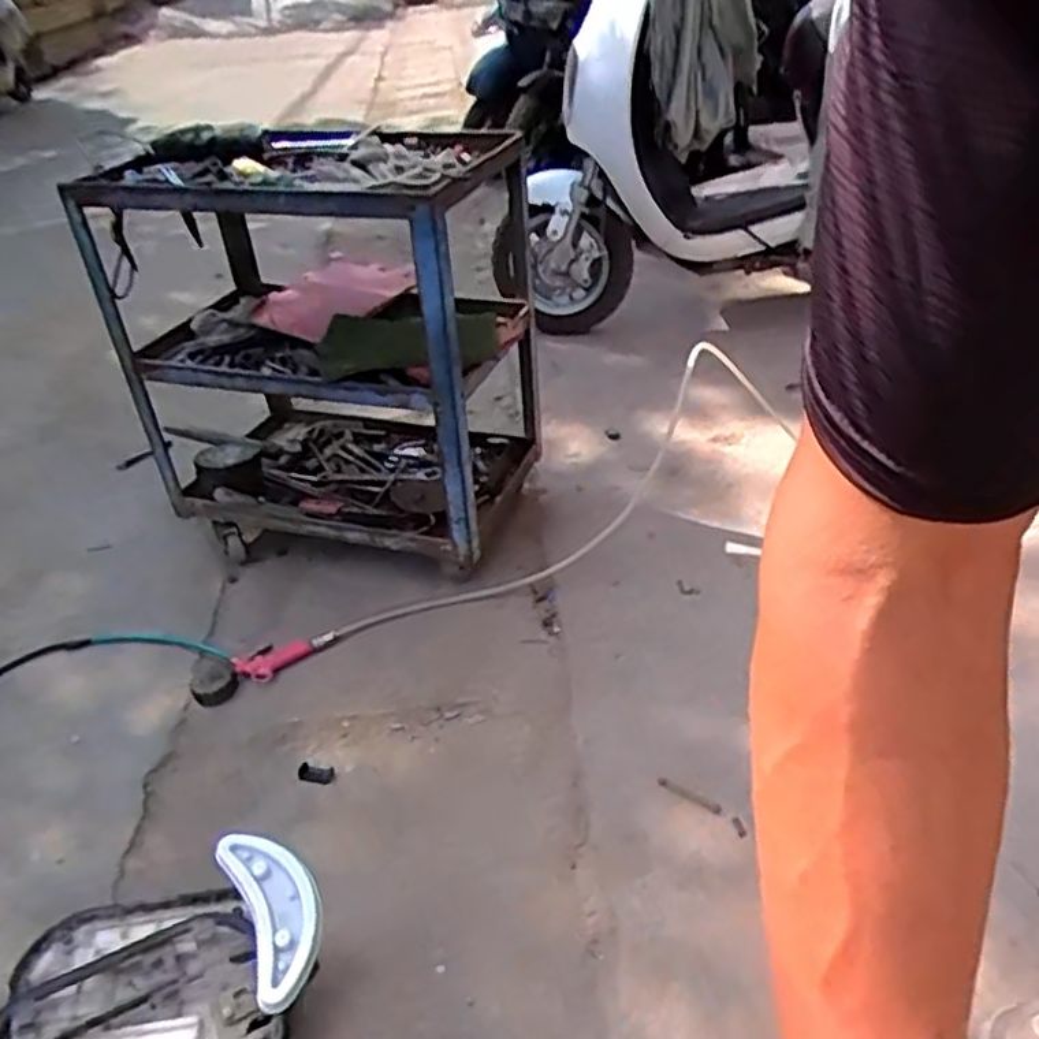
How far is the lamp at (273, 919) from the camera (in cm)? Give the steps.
Edges: (236, 832), (287, 1010)
Physical size ≈ 19.1 cm
Size in pixels = √((287 - 236)² + (1010 - 832)²) = 185 px
Focal length ≈ 860 px
Distance = focal length × physical size / size in pixels = 860 × 19.1 / 185 = 88.8 cm
